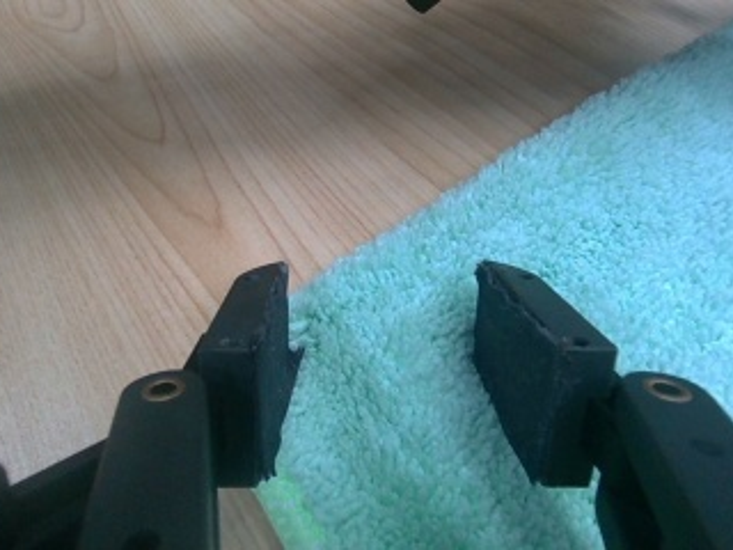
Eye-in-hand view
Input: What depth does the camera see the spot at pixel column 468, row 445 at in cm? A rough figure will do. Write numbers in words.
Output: nine centimetres
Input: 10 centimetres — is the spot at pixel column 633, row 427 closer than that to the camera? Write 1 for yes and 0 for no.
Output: 1
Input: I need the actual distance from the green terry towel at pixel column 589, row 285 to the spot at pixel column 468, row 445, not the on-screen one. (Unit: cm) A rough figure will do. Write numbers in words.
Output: four centimetres
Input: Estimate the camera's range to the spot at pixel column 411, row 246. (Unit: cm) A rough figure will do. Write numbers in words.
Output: eleven centimetres
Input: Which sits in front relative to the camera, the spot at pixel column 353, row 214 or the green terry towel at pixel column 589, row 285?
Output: the green terry towel at pixel column 589, row 285
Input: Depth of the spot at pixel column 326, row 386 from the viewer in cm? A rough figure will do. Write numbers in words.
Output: nine centimetres
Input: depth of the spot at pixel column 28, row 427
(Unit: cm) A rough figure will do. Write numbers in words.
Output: ten centimetres
